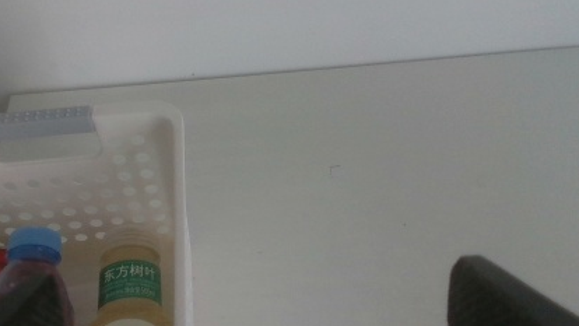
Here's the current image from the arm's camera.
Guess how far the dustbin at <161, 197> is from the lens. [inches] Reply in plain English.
Relative to the camera, the dustbin at <161, 197> sits at a depth of 16.3 in.
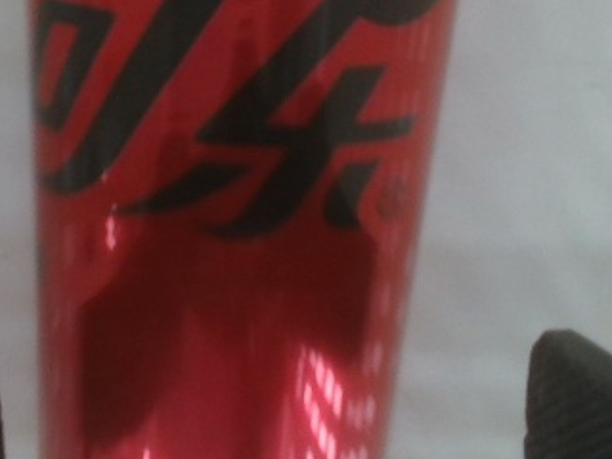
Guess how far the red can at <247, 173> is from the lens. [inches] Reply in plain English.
Relative to the camera, the red can at <247, 173> sits at a depth of 5.7 in.
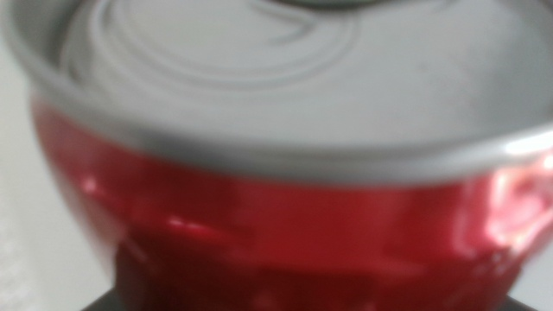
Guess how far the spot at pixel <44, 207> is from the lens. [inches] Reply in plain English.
Relative to the camera, the spot at pixel <44, 207> sits at a depth of 11.0 in.
